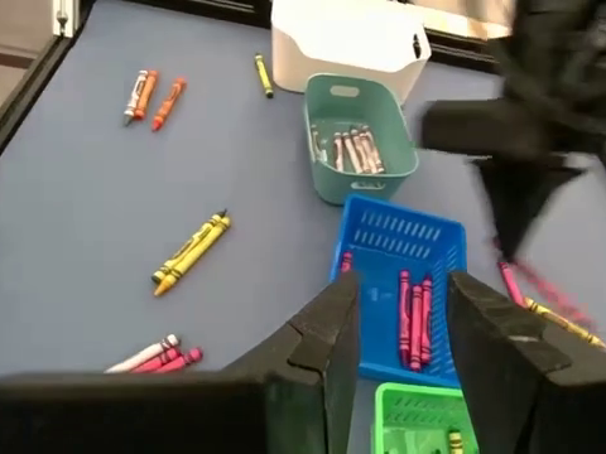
1. If you compare how far the green tray located at column 347, row 101 and the yellow crayon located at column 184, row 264 are from the gripper's fingertips, which one is closer?
yellow crayon
2. relative to the blue tray located at column 398, row 238, is the yellow crayon left or right in the picture?
left
3. With the blue tray located at column 398, row 238 as the reference, is the green tray located at column 347, row 101 down or up on screen?
up
